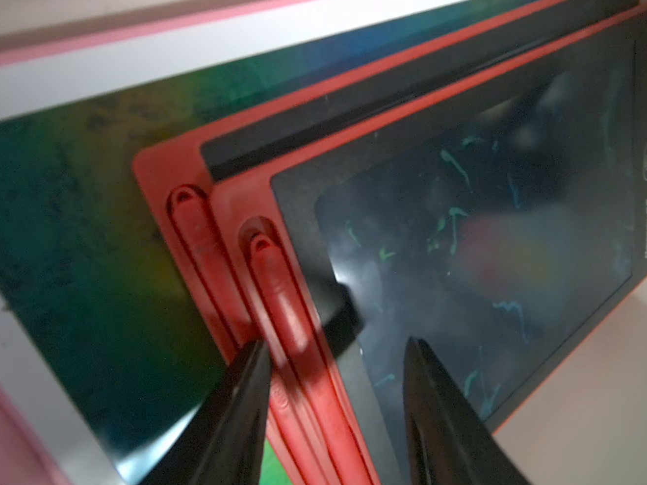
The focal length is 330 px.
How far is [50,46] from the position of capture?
71mm

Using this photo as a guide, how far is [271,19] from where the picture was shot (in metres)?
0.082

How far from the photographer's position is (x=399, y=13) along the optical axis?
0.094 meters

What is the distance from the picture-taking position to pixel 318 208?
9.5 centimetres

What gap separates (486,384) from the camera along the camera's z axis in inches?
5.84

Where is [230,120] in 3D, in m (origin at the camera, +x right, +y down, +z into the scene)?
(-0.024, -0.030, 0.085)

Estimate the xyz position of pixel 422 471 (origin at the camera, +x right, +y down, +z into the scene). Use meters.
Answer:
(0.025, 0.055, 0.088)

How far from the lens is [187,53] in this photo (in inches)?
3.14

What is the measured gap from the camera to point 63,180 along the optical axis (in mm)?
79

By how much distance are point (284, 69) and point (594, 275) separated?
17.6 centimetres

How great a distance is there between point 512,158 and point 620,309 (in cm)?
15.0

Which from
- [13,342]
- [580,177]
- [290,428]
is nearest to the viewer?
[13,342]

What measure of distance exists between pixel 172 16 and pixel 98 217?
0.050 meters

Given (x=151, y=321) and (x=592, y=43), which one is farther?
(x=592, y=43)

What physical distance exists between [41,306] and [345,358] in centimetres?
8.2

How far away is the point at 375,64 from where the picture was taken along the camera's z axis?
0.094 m

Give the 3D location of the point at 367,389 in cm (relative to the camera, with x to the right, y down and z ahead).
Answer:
(1.5, 4.6, 11.4)

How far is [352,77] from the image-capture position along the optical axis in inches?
3.63

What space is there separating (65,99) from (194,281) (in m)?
0.050

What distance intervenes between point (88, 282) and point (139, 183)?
2.8 cm

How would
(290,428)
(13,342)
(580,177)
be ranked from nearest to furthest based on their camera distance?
(13,342)
(290,428)
(580,177)

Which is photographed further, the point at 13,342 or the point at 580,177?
the point at 580,177
